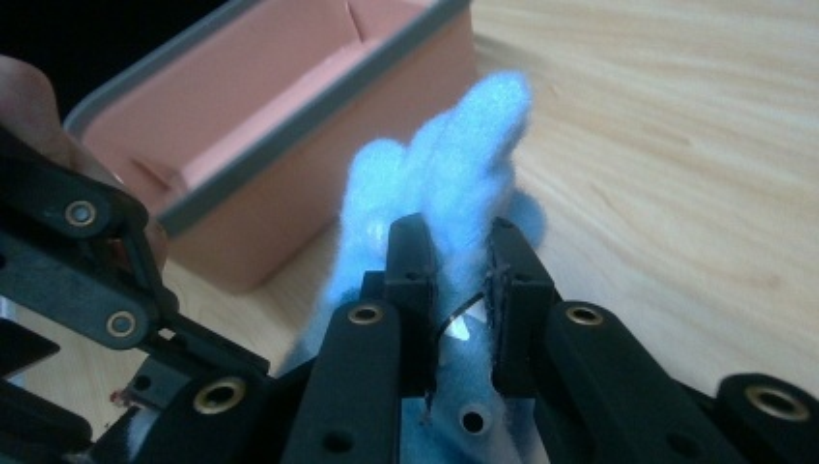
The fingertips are 11cm off the table.
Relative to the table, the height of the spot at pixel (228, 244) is 5cm.
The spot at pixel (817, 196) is 0cm above the table.
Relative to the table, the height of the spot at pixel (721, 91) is 0cm.
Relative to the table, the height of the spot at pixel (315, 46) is 2cm.
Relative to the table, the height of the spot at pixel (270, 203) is 5cm.
